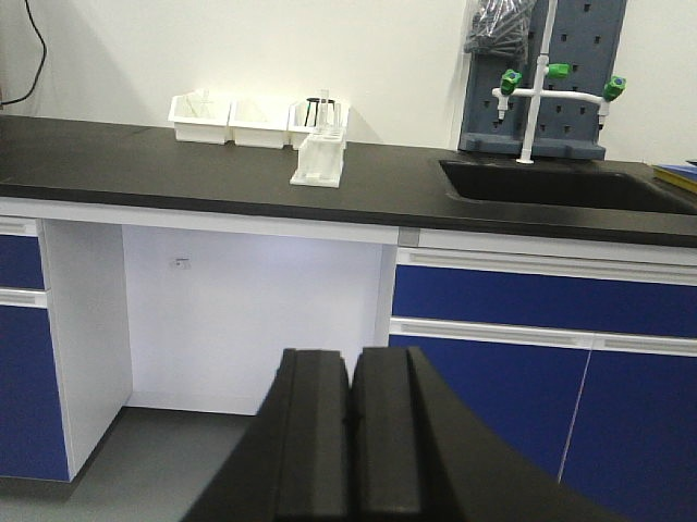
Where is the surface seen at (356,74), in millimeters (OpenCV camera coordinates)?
(29, -496, 1582)

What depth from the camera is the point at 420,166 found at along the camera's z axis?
1.35 m

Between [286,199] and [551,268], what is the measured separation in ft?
1.63

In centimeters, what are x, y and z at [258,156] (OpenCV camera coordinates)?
(-21.6, -21.5, 132.3)

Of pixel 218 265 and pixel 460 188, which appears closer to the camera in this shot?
pixel 218 265

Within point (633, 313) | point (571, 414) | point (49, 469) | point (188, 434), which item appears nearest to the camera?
point (633, 313)

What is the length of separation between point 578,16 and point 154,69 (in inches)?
47.60

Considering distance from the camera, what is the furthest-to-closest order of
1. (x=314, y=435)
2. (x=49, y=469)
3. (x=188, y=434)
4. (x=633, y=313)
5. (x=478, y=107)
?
(x=478, y=107)
(x=188, y=434)
(x=49, y=469)
(x=633, y=313)
(x=314, y=435)

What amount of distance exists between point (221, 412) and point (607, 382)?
98.8cm

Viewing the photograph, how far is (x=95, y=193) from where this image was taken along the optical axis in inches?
37.33

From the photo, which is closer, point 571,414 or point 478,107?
point 571,414

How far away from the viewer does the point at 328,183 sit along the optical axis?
1.09m

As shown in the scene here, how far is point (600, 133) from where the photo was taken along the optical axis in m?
1.63

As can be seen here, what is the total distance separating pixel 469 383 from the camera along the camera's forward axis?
106.3cm

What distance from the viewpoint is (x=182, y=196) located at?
95.1cm

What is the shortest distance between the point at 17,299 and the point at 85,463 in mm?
504

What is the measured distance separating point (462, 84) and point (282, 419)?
1.61m

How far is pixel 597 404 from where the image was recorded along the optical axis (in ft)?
3.52

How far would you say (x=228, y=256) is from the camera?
1.36 m

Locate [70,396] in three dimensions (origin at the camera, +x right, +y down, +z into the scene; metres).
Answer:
(-0.590, 0.327, 1.164)

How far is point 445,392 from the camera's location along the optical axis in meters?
0.09

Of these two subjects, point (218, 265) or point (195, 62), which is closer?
point (218, 265)

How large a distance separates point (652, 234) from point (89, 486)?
1.30 m
